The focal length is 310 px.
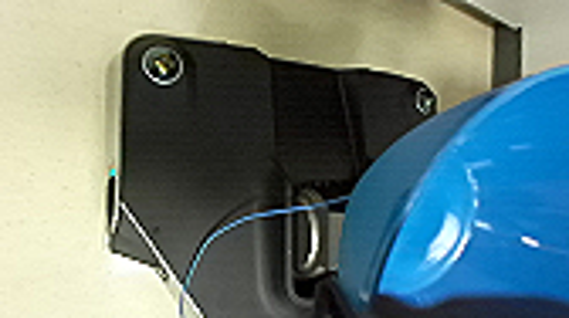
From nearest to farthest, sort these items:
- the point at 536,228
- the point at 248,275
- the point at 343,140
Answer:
the point at 536,228, the point at 248,275, the point at 343,140

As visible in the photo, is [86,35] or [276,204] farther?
[86,35]

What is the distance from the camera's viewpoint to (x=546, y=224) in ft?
0.544

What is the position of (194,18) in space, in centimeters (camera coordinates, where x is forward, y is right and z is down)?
(76.3, -22.3, -35.0)

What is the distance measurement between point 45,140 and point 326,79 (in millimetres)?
589

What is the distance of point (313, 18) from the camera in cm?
91.8

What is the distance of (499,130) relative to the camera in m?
0.152

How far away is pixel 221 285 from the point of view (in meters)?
0.423

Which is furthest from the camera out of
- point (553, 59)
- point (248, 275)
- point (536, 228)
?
point (553, 59)

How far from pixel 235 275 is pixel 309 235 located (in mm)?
122

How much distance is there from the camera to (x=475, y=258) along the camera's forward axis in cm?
17.8

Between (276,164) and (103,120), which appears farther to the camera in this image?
(103,120)

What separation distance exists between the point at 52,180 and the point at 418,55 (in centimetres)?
113.7

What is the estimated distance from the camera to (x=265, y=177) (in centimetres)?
47.4

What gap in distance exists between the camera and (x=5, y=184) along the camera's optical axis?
59.6 centimetres

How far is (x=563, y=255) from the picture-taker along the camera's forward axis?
168 mm

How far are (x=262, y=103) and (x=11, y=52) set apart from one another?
0.536 metres

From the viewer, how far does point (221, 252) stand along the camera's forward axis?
1.412 ft

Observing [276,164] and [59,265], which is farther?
[59,265]

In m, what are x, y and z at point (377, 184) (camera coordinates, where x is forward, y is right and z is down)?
(0.132, 0.040, 0.011)

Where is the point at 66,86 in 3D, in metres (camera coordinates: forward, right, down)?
(0.646, -0.460, -0.154)

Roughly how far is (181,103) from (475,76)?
1.233 metres

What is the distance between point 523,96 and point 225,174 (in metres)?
0.378
